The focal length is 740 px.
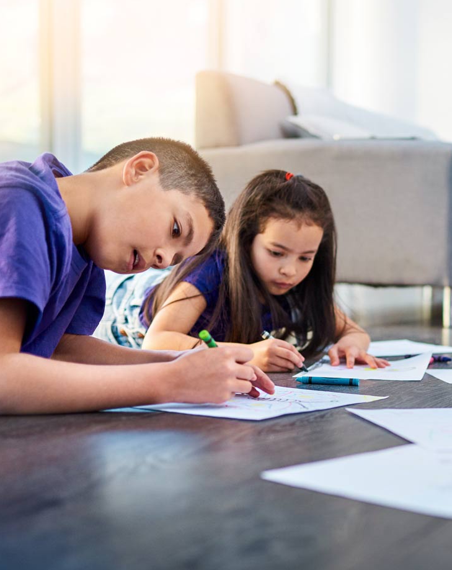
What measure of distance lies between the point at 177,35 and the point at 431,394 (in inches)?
124

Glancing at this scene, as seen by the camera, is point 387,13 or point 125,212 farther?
point 387,13

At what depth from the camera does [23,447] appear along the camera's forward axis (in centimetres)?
73

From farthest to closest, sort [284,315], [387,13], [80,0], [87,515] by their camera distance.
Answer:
[387,13], [80,0], [284,315], [87,515]

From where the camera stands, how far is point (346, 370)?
137 centimetres

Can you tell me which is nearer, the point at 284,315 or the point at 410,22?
the point at 284,315

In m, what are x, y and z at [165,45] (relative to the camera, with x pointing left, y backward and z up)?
(0.31, -3.75, 1.21)

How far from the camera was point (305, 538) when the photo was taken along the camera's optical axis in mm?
487

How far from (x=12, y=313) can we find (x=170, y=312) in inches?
27.9

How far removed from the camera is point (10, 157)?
115 inches

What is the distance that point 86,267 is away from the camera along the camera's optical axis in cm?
107

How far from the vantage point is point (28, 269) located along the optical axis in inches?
31.4

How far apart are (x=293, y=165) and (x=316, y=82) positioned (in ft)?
9.01

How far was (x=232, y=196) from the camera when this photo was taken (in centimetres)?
257

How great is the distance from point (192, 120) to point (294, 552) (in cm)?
367

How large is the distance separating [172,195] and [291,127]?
197cm

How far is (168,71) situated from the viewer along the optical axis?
379cm

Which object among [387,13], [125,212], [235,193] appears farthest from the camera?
[387,13]

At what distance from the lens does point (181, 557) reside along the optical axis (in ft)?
1.50

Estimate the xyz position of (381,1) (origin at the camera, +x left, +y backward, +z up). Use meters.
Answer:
(-1.07, -5.12, 1.95)

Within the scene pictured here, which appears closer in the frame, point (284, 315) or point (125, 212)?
point (125, 212)

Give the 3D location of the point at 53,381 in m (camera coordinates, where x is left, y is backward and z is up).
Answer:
(0.19, -0.83, -0.11)

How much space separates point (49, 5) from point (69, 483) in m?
2.80
